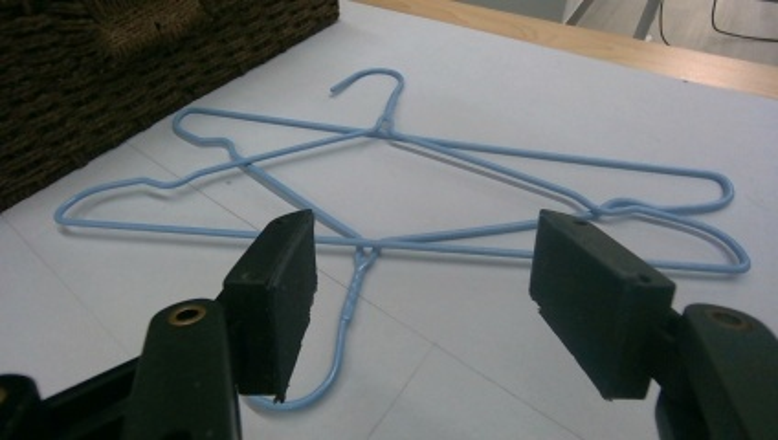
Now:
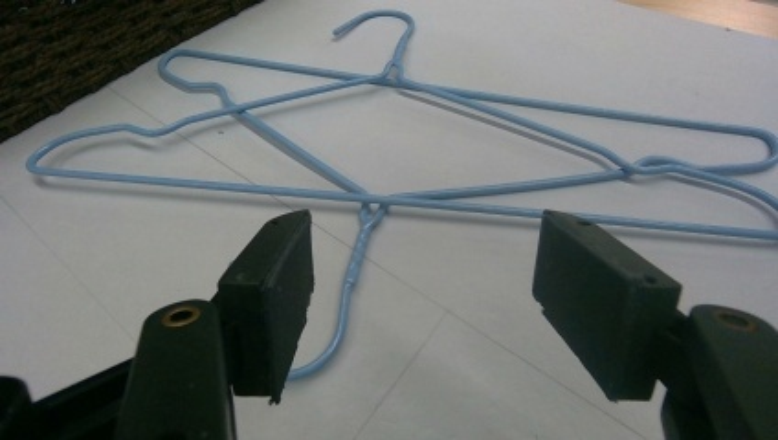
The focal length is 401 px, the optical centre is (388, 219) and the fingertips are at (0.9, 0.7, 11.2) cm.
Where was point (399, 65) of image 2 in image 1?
[390, 119]
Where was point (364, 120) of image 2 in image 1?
[358, 169]
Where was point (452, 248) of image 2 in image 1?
[439, 286]
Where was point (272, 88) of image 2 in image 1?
[276, 142]
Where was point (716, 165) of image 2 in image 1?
[675, 206]
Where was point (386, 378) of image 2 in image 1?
[378, 407]
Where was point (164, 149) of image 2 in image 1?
[178, 199]
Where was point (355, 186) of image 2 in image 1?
[350, 231]
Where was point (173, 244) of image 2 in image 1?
[185, 287]
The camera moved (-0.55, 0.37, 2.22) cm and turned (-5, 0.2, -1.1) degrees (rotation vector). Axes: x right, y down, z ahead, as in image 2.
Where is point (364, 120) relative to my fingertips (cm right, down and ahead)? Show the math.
Match in image 1: (358, 169)
Lens distortion: small, but the shift is too small to rely on once the turn is undone
Depth ~ 24.8 cm
Right of the camera = (x - centre x) * depth / focal length = (364 - 388) * 24.8 / 401 = -1.5 cm
Down from the camera = (y - centre y) * depth / focal length = (120 - 219) * 24.8 / 401 = -6.1 cm
From the fingertips = (right, down, depth) - fingertips = (-1.5, -6.1, 24.8) - (0.9, 0.7, 11.2) = (-2.4, -6.8, 13.6) cm
Is that point where the fingertips would close? no
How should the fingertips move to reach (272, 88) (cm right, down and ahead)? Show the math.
Match in image 1: (276, 142)
Lens distortion: small
Corrected for the turn = (276, 142) rotated by (5, -0.2, 1.1) degrees = (274, 103)
Disparity in y = 103 - 88 = 15 px
Pixels from centre = 103 - 219 = -116 px
Depth = (focal length * move down - pixels from centre * move ahead) / disparity = (401 * 0.37 - (-116) * 2.22) / 15 = (148.37 - (-257.52)) / 15 = 405.89 / 15 = 27.1 cm
Right of the camera = (x - centre x) * depth / focal length = (272 - 388) * 27.1 / 401 = -7.8 cm
Down from the camera = (y - centre y) * depth / focal length = (88 - 219) * 27.1 / 401 = -8.9 cm
From the fingertips = (right, down, depth) - fingertips = (-7.8, -8.9, 27.1) - (0.9, 0.7, 11.2) = (-8.7, -9.6, 15.9) cm
Is that point where the fingertips would close? no
